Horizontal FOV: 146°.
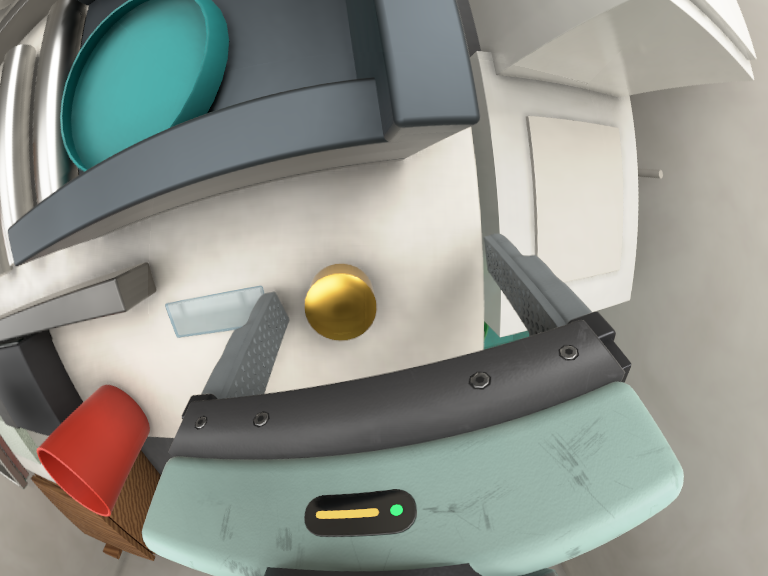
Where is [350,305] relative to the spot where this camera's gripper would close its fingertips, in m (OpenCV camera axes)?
(-0.014, 0.012, -0.008)

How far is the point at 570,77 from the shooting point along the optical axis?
15.28 inches

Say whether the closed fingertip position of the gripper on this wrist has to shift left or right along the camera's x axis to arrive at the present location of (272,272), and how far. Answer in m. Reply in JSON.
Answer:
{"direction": "left", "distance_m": 0.059}

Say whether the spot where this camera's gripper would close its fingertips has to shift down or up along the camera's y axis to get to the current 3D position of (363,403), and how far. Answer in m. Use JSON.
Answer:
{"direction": "down", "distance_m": 0.028}

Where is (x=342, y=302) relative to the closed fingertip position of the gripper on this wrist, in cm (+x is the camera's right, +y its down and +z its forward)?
(-1.8, 1.1, -0.9)

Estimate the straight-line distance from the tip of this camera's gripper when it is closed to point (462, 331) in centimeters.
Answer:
6.7

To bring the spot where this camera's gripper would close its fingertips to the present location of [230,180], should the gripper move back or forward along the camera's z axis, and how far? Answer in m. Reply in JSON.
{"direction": "back", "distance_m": 0.063}

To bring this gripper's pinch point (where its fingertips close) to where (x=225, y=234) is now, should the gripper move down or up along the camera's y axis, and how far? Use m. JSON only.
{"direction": "up", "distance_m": 0.025}

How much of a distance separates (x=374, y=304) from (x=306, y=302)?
0.110 ft

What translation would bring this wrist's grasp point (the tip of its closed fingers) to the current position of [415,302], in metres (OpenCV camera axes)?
(0.020, 0.012, 0.020)

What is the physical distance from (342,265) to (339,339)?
0.038 m

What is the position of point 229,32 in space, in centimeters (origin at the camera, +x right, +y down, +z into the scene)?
(-8.0, -13.2, 10.0)

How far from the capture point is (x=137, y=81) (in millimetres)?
96

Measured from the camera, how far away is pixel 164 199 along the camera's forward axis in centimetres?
8.3

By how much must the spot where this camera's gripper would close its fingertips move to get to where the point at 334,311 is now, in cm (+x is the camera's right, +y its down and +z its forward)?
(-2.2, 1.5, -0.8)

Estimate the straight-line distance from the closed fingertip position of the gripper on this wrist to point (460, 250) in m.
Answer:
0.050

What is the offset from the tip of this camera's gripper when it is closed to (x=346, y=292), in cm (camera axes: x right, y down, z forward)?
(-1.6, 0.6, -1.0)

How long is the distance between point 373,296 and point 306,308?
0.110 ft

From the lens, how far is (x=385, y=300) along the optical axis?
170mm

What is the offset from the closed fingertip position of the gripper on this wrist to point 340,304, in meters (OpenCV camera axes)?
(-0.019, 0.012, -0.009)
